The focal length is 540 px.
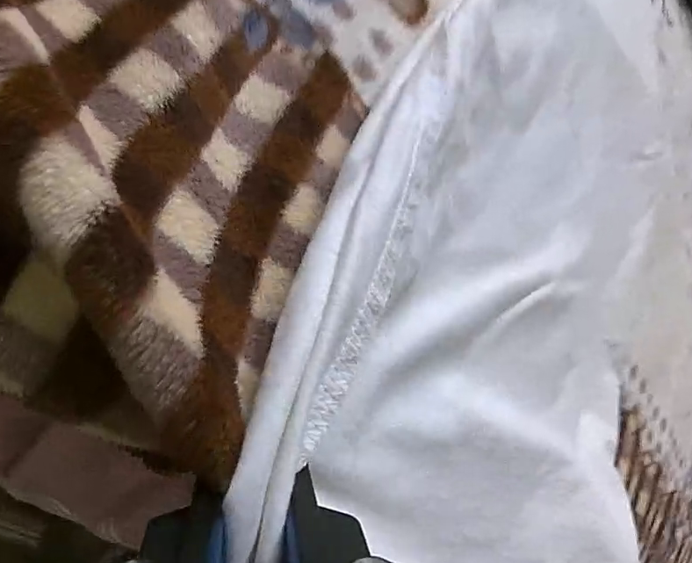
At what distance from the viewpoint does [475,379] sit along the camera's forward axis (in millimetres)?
200

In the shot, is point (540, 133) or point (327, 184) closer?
point (327, 184)

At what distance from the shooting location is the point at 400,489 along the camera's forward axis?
0.569ft

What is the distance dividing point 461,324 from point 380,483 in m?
0.065

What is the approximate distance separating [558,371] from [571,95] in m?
0.149

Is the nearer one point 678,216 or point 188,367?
point 188,367

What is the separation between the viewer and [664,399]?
33.3 centimetres

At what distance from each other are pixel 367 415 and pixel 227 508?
3.11 inches

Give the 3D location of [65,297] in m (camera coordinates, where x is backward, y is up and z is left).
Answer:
(-0.105, -0.003, 0.060)

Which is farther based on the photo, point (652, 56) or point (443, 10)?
point (652, 56)

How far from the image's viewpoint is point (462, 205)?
210 mm

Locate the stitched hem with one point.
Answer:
(375, 300)

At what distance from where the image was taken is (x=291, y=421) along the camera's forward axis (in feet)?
0.366

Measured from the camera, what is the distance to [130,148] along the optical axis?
130mm

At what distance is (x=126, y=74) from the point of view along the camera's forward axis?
0.429 feet

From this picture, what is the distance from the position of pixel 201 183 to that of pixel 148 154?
0.017 meters

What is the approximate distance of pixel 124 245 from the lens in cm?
10.2

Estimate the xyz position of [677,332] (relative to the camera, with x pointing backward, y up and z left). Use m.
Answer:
(-0.357, -0.032, -0.259)
